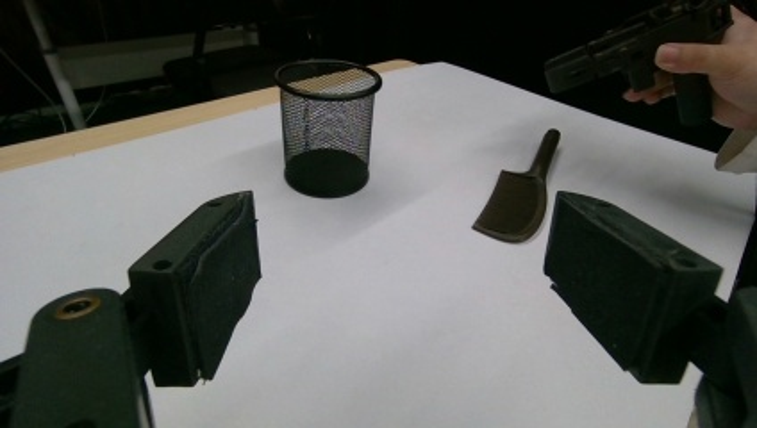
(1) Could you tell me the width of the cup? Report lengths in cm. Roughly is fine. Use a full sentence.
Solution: The cup is roughly 7 cm across.
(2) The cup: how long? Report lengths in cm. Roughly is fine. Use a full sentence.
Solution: The longest measurement of the cup is around 13 cm.
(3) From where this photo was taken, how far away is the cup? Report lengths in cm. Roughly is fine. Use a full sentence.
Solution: The camera is separated from the cup by 33 cm.
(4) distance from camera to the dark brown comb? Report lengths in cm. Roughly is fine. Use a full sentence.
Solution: The dark brown comb sits 35 cm from the camera.
